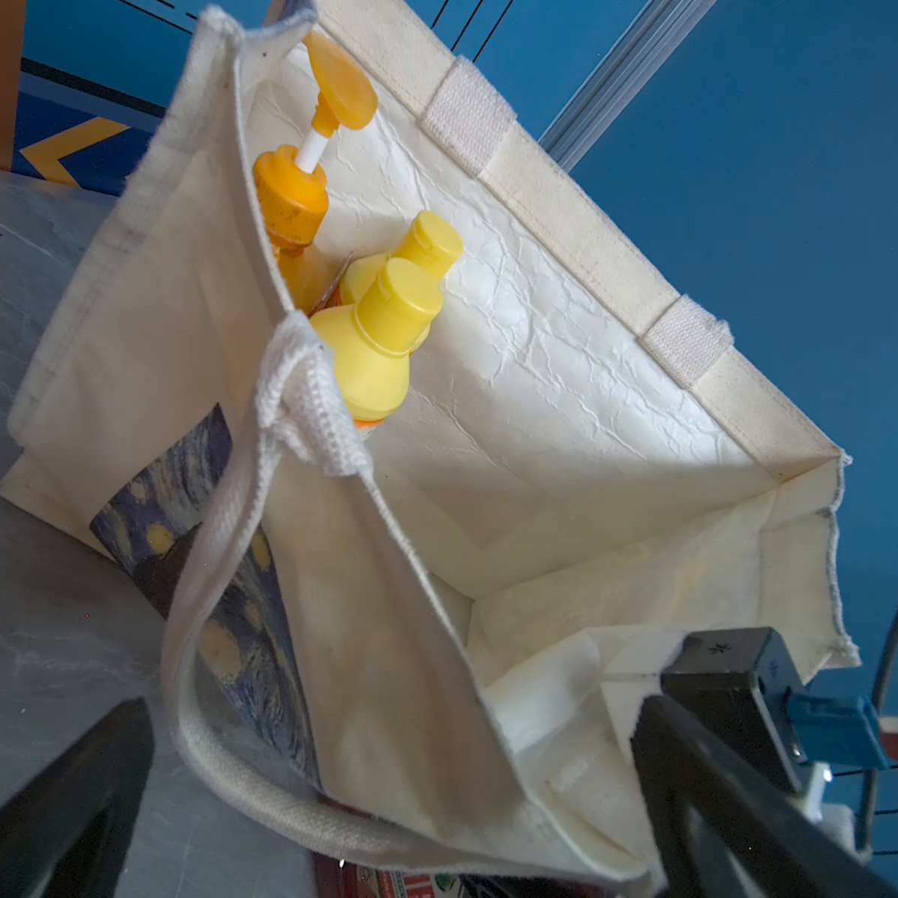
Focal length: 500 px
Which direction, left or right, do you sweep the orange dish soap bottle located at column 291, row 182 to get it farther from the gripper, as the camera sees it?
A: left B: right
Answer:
A
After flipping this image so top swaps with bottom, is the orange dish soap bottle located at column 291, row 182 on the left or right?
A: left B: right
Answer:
A
